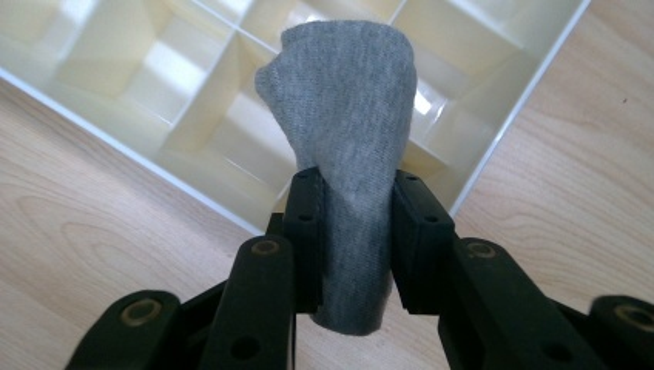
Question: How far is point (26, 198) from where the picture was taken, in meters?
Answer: approximately 0.197 m

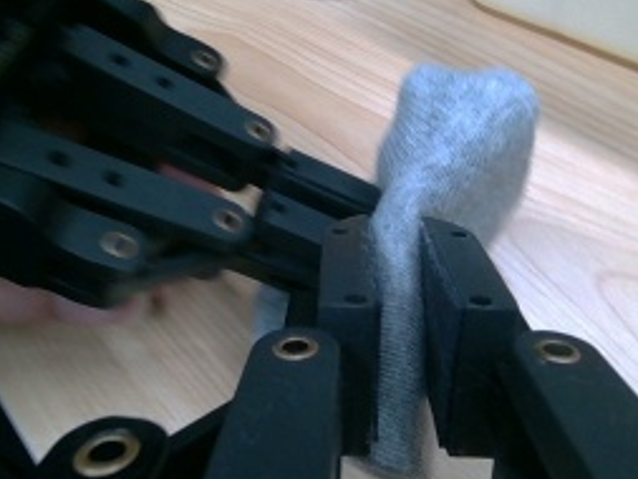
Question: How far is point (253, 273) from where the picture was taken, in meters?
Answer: approximately 0.125 m

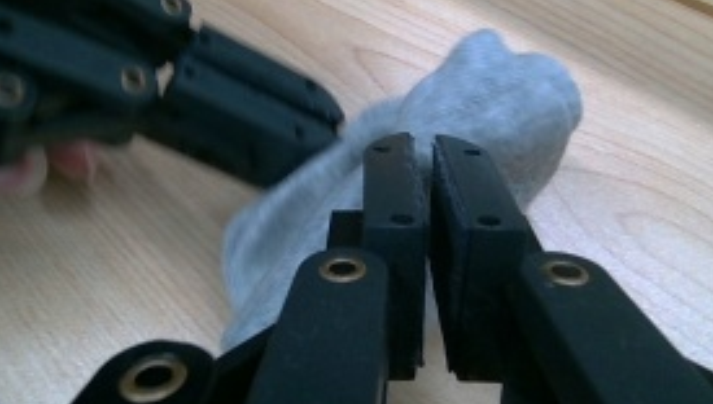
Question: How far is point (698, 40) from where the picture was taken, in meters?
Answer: approximately 0.170 m

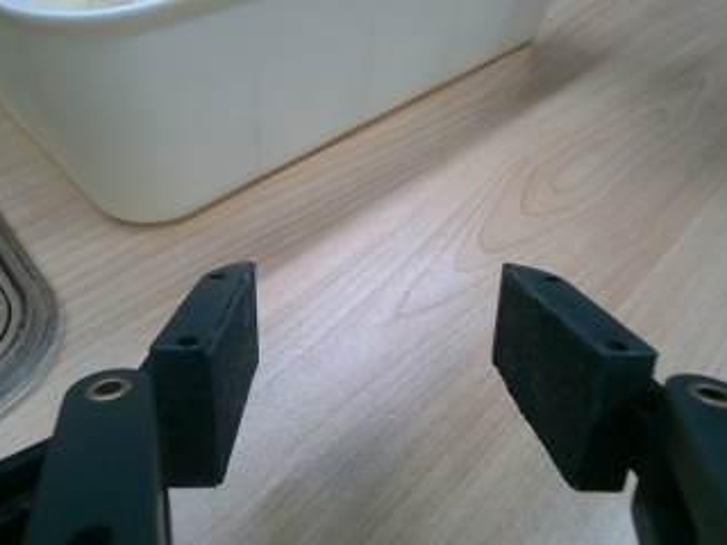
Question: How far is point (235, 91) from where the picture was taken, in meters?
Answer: approximately 0.157 m

